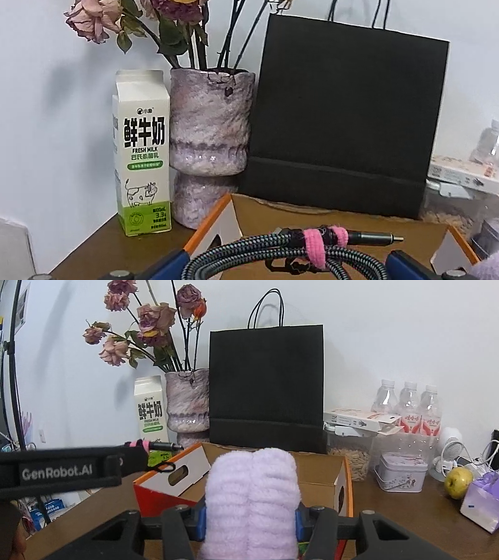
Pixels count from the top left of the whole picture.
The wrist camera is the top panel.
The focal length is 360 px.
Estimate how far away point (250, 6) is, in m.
0.55
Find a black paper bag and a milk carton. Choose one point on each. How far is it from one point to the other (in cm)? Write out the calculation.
Black paper bag: pixel (347, 116), depth ≈ 47.6 cm
Milk carton: pixel (142, 155), depth ≈ 46.0 cm
Offset in the image plane ≈ 28.2 cm
Depth offset = 47.6 − 46.0 = 1.6 cm
Straight-line distance = √(offset in the image plane² + depth offset²) = √(28.2² + 1.6²) = 28.2 cm
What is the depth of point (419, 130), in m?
0.46
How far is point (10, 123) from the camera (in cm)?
63.1
